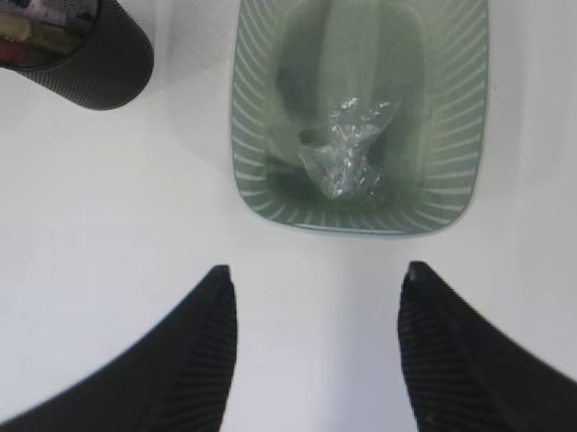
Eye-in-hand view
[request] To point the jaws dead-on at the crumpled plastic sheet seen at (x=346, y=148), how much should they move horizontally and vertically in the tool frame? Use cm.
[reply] It's 2.6 centimetres right and 5.2 centimetres down.
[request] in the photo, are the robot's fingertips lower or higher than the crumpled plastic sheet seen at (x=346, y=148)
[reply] In the photo, the robot's fingertips appear lower than the crumpled plastic sheet seen at (x=346, y=148).
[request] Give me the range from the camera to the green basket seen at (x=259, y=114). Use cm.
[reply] Depth: 36.1 centimetres.
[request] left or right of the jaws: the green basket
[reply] Left.
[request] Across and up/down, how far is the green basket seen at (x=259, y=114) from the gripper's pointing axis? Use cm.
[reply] It's 3.7 centimetres left and 3.5 centimetres down.
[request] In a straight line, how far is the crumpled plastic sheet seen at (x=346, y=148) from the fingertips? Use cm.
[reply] 22.9 centimetres away.
